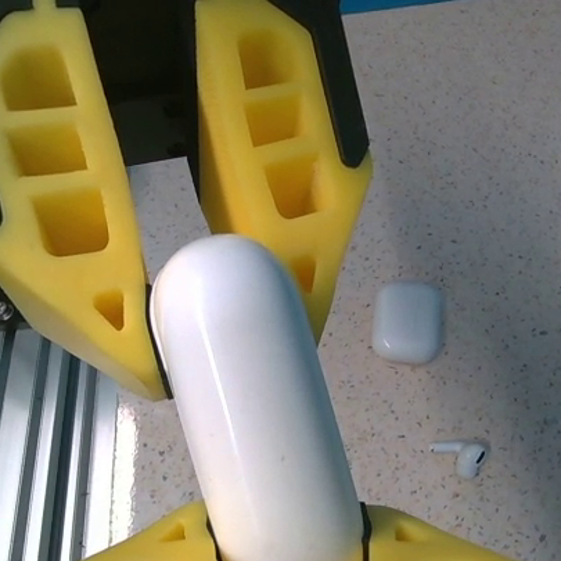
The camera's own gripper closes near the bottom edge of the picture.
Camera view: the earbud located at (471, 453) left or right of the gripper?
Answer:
Right.
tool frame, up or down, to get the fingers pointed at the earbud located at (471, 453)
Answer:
Down.
